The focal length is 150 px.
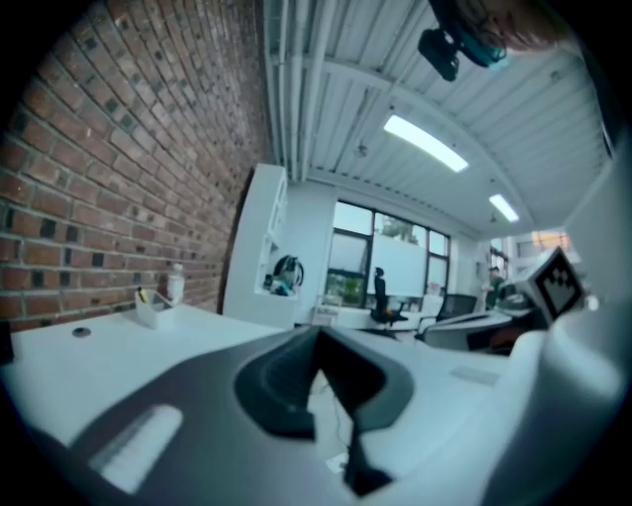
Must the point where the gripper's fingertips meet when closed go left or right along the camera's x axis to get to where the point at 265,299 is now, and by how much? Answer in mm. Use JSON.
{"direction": "left", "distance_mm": 424}

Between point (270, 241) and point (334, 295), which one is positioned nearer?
point (270, 241)

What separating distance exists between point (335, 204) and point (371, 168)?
0.933 meters

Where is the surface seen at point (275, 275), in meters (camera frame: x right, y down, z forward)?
(-0.477, 0.233, 1.624)

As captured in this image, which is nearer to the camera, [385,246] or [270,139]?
[270,139]

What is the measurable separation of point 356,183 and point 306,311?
257.9cm

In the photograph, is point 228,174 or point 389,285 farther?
point 389,285

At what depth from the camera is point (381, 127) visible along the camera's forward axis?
1.506 meters

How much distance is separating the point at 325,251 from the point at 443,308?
6.585ft

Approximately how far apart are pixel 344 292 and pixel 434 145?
2649mm

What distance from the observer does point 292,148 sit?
1.658 m

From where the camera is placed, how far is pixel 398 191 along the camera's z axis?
9.208 feet

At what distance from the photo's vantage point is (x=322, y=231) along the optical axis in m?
2.604

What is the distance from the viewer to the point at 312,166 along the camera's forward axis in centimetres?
256.1

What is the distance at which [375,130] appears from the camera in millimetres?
1577

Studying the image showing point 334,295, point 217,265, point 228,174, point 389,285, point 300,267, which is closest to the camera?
point 228,174

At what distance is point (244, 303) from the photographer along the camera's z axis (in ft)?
3.574

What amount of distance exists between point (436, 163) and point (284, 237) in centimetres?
280.7

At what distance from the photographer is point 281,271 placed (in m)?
1.600

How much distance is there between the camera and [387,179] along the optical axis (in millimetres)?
2530

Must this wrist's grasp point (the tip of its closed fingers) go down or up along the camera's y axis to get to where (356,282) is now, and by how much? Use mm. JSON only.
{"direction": "down", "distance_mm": 497}

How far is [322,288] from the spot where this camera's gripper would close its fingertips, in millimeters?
2455

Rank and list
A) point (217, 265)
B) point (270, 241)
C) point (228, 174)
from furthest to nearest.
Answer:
point (270, 241)
point (217, 265)
point (228, 174)

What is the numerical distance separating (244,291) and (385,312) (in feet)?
6.698

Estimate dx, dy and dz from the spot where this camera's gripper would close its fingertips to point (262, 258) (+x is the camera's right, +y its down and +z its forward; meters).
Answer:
(-0.472, -0.021, 1.094)

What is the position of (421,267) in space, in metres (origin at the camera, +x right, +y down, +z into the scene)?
(2.536, 0.313, 3.202)

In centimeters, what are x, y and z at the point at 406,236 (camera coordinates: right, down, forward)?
(209.4, -42.2, 318.7)
